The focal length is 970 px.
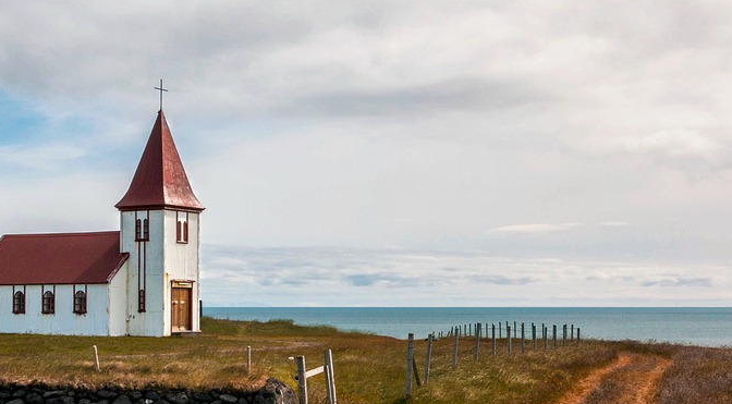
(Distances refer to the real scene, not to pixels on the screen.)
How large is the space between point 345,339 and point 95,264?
1534 cm

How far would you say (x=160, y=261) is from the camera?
55.9m

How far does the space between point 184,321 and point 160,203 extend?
7.32m

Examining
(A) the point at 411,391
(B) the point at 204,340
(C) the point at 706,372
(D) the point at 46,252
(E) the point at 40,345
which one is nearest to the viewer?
(A) the point at 411,391

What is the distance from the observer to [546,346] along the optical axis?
46344mm

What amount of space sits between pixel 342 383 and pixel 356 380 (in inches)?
38.9

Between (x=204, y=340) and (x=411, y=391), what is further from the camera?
(x=204, y=340)

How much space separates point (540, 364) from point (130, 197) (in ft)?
108

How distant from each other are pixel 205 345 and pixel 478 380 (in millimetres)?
20952

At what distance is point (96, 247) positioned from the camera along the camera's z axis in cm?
5945

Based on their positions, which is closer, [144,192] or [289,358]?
[289,358]

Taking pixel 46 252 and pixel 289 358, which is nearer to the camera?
pixel 289 358

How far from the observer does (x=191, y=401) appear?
707 inches

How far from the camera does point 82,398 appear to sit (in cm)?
1831

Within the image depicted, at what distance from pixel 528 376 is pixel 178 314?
33806 millimetres

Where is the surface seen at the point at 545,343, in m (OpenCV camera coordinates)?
(8.74, 6.92, 47.19)

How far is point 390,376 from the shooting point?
1117 inches

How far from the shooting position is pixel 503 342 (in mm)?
45286

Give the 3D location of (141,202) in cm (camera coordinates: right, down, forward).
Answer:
(-1291, 2, 5634)

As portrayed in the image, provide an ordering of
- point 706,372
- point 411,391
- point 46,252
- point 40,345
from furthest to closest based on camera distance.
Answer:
point 46,252 → point 40,345 → point 706,372 → point 411,391

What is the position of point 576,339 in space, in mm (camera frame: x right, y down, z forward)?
(12412, 8100, 56918)

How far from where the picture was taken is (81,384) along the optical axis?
60.3ft

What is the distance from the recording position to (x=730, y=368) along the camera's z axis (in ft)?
109
